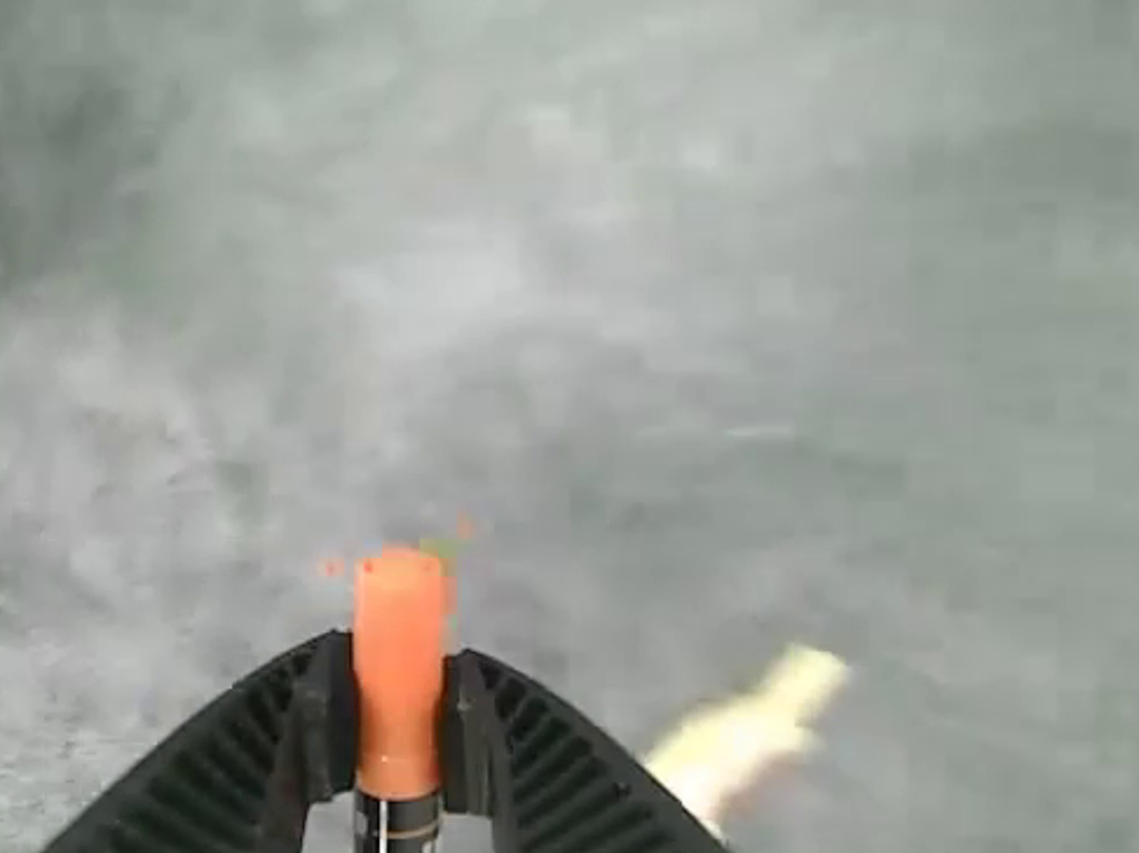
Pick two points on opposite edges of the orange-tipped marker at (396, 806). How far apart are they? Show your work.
Real span ≈ 1.0 cm
Edges: (355, 806), (439, 806)
Span in pixels = 439 − 355 = 84 px
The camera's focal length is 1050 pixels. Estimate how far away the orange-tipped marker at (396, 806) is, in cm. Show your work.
Distance = focal length × real span / span in pixels = 1050 × 1.0 / 84 = 12.5 cm
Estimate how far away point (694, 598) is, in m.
0.157
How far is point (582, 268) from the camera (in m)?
0.145
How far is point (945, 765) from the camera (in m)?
0.164
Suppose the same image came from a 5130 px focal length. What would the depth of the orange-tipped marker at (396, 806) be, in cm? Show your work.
Distance = focal length × real span / span in pixels = 5130 × 1.0 / 84 = 61.1 cm
